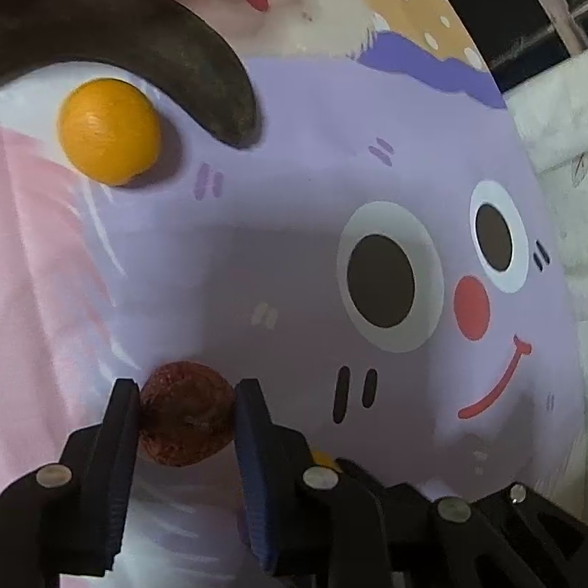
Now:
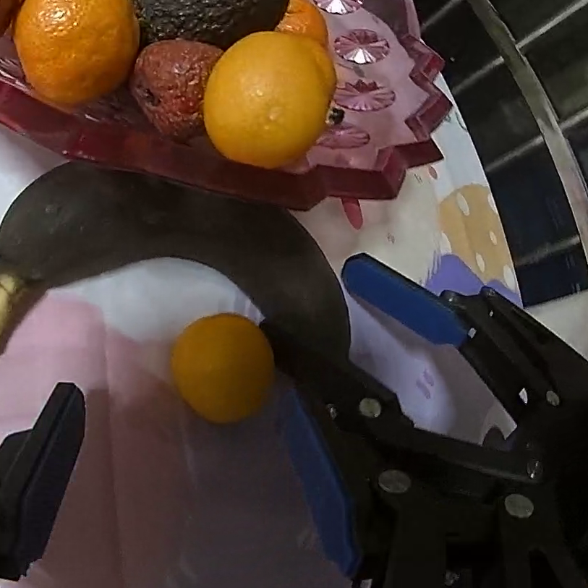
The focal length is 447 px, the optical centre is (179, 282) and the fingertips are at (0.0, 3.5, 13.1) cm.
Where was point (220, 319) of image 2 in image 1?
[93, 84]
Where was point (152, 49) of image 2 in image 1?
out of view
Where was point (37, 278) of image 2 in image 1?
out of view
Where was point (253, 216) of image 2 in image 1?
out of view
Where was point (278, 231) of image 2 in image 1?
[139, 3]
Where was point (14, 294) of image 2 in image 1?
out of view
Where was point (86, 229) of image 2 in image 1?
out of view
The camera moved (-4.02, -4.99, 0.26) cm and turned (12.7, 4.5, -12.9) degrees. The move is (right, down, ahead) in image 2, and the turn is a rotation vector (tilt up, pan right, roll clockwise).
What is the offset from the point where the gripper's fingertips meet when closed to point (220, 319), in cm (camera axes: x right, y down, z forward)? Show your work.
Same point in image 1: (93, 84)
Lens distortion: too large to triangulate
Depth ≈ 13.5 cm
Right of the camera = (x - centre x) * depth / focal length = (220 - 179) * 13.5 / 447 = 1.2 cm
Down from the camera = (y - centre y) * depth / focal length = (319 - 282) * 13.5 / 447 = 1.1 cm
Offset = (right, down, depth) - fingertips = (1.2, 1.1, 13.5) - (0.0, 3.5, 13.1) = (1.2, -2.4, 0.4) cm
Between the fingers? no
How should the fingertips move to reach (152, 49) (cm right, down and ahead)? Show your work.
Same point in image 1: out of view, so can't triangulate
Depth ≈ 11.4 cm
Right of the camera ≈ -0.8 cm
Down from the camera ≈ -6.6 cm
Offset = (right, down, depth) - fingertips = (-0.8, -6.6, 11.4) - (0.0, 3.5, 13.1) = (-0.8, -10.1, -1.7) cm
Between the fingers? no
